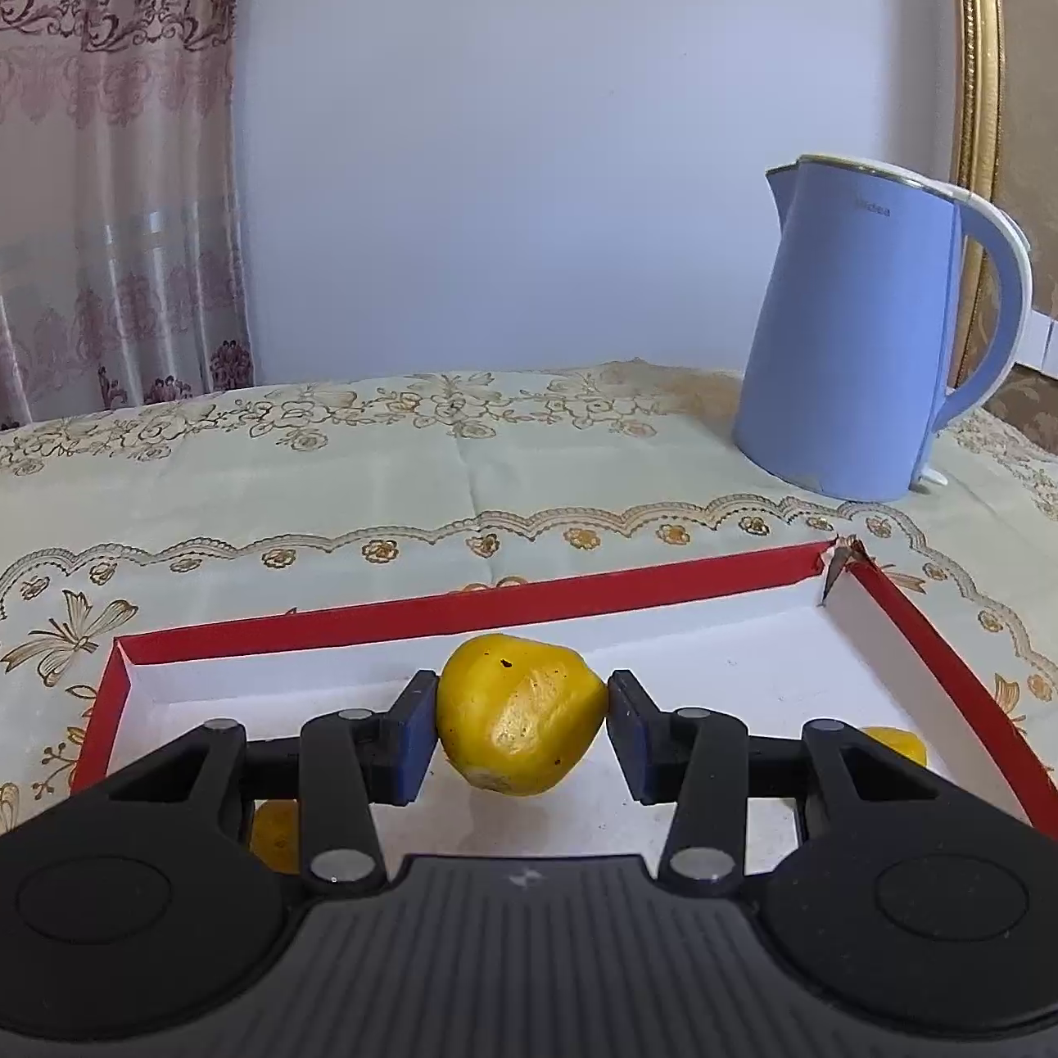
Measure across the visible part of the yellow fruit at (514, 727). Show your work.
True size ~ 3.7 cm
Opposite edges: (501, 791), (534, 641)
Apparent size = sqrt((534 - 501)**2 + (791 - 641)**2) = 154 px
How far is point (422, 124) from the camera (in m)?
0.880
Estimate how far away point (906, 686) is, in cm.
22.3
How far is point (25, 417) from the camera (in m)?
0.664
